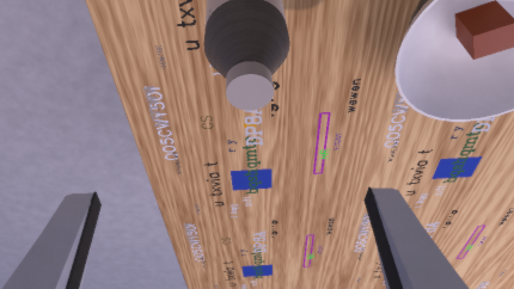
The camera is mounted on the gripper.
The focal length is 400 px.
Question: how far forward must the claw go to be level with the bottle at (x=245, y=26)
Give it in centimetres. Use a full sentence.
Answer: Moving straight along its axis, the tool tip reaches the level of the bottle at (x=245, y=26) after 17.2 centimetres.

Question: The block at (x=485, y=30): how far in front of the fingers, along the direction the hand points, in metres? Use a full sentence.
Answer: Measured along the approach axis, the fingertips are short of the block at (x=485, y=30) by 0.256 metres.

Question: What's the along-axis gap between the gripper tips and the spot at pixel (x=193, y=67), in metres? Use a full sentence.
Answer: Only counting the approach direction, the spot at pixel (x=193, y=67) is forward of the fingertip plane by 0.298 metres.

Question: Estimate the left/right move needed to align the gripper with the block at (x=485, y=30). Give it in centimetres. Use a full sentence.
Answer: The off-center distance of the block at (x=485, y=30) from the gripper centerline is 23.2 centimetres to the right.

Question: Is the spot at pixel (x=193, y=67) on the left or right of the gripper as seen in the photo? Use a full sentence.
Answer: The side of the gripper that the spot at pixel (x=193, y=67) is on is the left.

